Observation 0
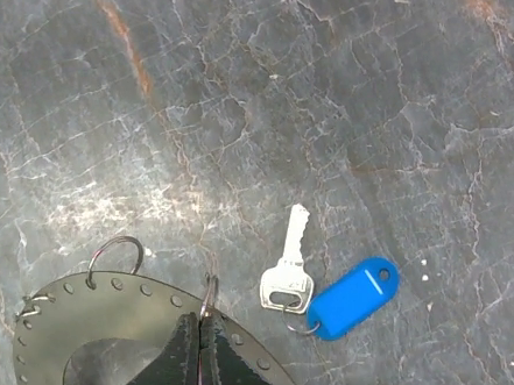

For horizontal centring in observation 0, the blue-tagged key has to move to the left.
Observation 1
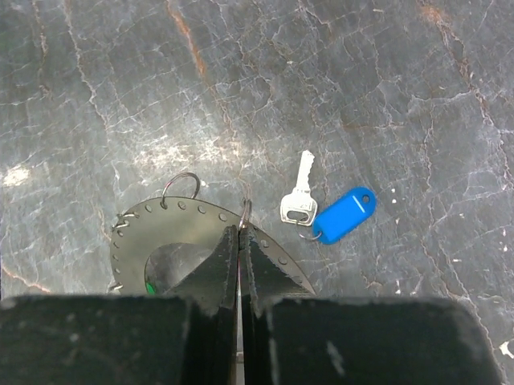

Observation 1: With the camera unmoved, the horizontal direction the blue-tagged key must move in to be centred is left.
